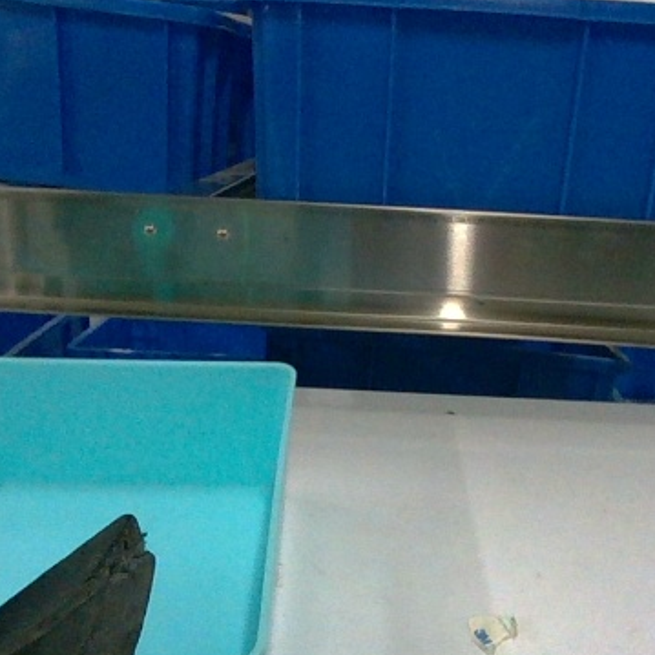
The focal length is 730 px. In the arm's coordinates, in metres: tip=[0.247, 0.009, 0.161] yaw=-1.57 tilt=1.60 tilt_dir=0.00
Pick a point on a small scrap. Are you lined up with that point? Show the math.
Small scrap: pixel (495, 632)
Spot straight below the gripper: below the picture
Offset right in the picture ≈ 0.063 m
Offset up in the picture ≈ 0.227 m
Picture right, in the arm's axes = (cos(yaw), sin(yaw)) = (cos(-1.57), sin(-1.57)) = (0.001, -1.000)
Picture up, in the arm's axes = (-sin(yaw), cos(yaw)) = (1.000, 0.001)
Move = offset right × picture right + offset up × picture up = 0.063 × (0.001, -1.000) + 0.227 × (1.000, 0.001) = (0.227, -0.063) m
New position = tip + move = (0.247, 0.009) + (0.227, -0.063) = (0.474, -0.054) m
Distance to move = √(0.227² + (-0.063)²) = 0.236 m
Lined up (within 0.02 m)? 0.236 ≥ 0.02, so no
